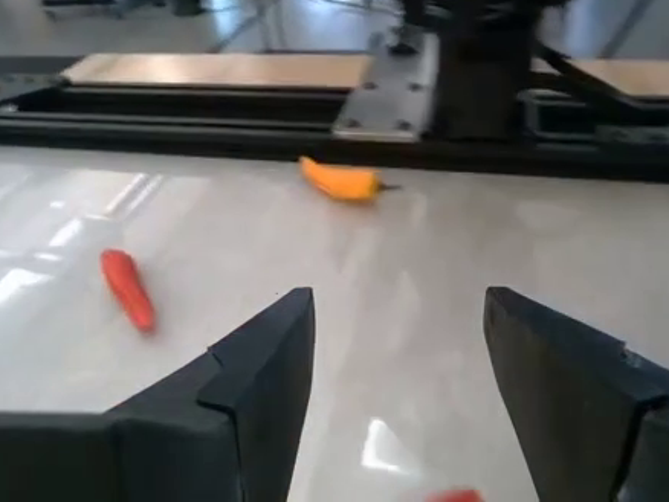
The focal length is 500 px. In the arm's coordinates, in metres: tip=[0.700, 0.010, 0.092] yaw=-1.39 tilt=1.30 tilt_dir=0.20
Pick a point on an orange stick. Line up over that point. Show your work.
Orange stick: pixel (344, 182)
Where the gripper would land: (405, 488)
Offset right in the image ~ -0.020 m
Offset up in the image ~ 0.155 m
Image right, in the arm's axes = (cos(yaw), sin(yaw)) = (cos(-1.39), sin(-1.39)) = (0.180, -0.984)
Image up, in the arm's axes = (-sin(yaw), cos(yaw)) = (0.984, 0.180)
Move = offset right * image right + offset up * image up = -0.020 * (0.180, -0.984) + 0.155 * (0.984, 0.180) = (0.149, 0.048) m
Goal = tip + move = (0.700, 0.010) + (0.149, 0.048) = (0.849, 0.058) m
Distance to move = sqrt(0.149**2 + 0.048**2) = 0.157 m
Lined up before moving (within 0.02 m)? 0.157 >= 0.02, so no
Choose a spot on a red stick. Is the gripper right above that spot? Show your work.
Red stick: pixel (126, 289)
Where the gripper would land: (405, 488)
Offset right in the image ~ -0.119 m
Offset up in the image ~ 0.088 m
Image right, in the arm's axes = (cos(yaw), sin(yaw)) = (cos(-1.39), sin(-1.39)) = (0.180, -0.984)
Image up, in the arm's axes = (-sin(yaw), cos(yaw)) = (0.984, 0.180)
Move = offset right * image right + offset up * image up = -0.119 * (0.180, -0.984) + 0.088 * (0.984, 0.180) = (0.065, 0.133) m
Goal = tip + move = (0.700, 0.010) + (0.065, 0.133) = (0.765, 0.143) m
Distance to move = sqrt(0.065**2 + 0.133**2) = 0.148 m
Lined up (within 0.02 m)? 0.148 >= 0.02, so no
